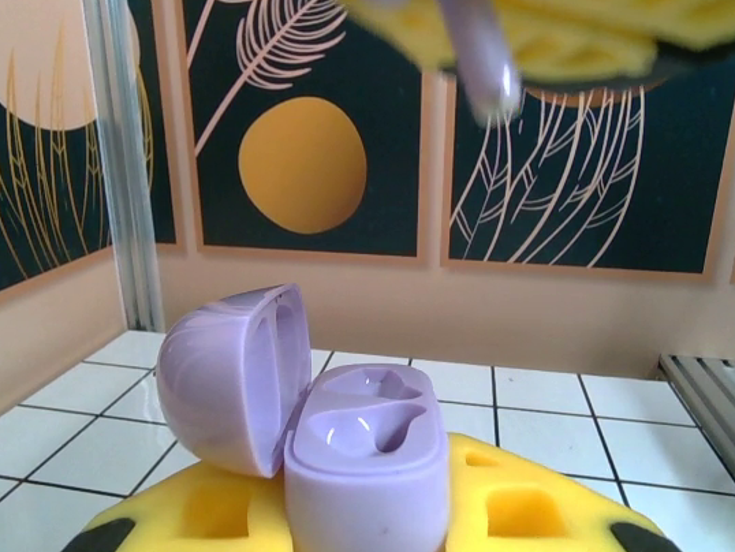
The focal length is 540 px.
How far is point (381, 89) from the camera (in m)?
0.669
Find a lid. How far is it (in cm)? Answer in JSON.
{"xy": [235, 357], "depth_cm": 6.4}
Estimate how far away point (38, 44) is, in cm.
61.3
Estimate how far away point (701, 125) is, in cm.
60.8
